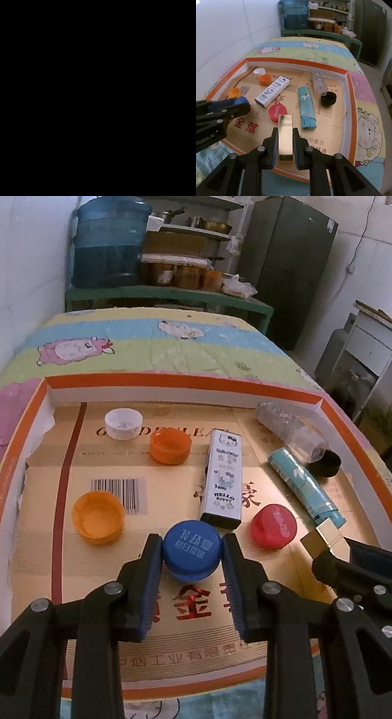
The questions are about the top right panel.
**For my lab report, what is the width of the teal lighter near 306,106? Report lengths in centimetres. Format: JSON**
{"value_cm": 2.2}

